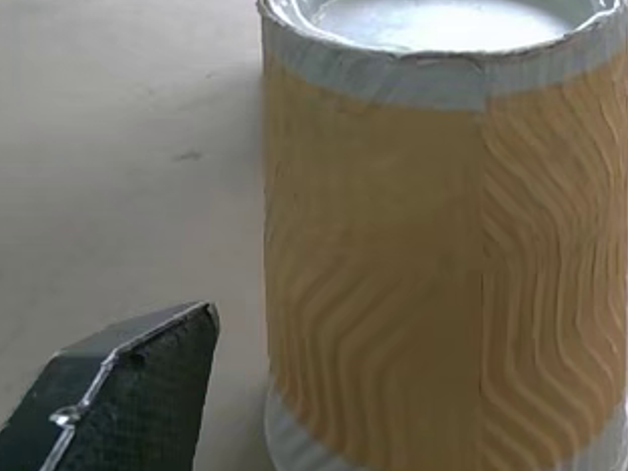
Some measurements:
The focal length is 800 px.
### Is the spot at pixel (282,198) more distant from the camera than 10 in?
no

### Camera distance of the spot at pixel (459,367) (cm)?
11.7

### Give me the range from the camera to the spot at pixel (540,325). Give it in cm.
11.6

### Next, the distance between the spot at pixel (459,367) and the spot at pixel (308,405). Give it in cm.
3.2

